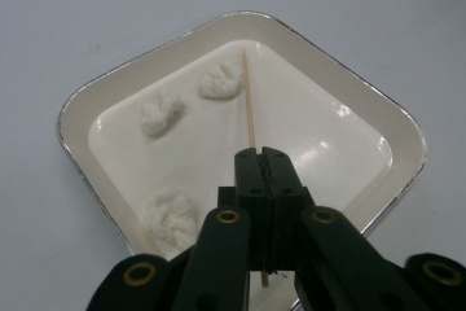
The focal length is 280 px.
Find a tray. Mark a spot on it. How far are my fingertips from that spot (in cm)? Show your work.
Where the fingertips would meet: pixel (256, 171), depth ≈ 11.2 cm
Tray: pixel (347, 134), depth ≈ 16.1 cm
Forward = object depth - fingertip depth = 16.1 - 11.2 = 4.9 cm
Right of the fingertips ≈ 5.7 cm
Down from the fingertips ≈ -1.9 cm
Total distance = √(forward² + right² + down²) = √(4.9² + 5.7² + (-1.9)²) = 7.8 cm
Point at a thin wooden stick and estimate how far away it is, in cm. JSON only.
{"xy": [245, 60], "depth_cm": 18.8}
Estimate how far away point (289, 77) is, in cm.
18.1
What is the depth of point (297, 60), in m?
0.183
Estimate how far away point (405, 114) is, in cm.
14.8
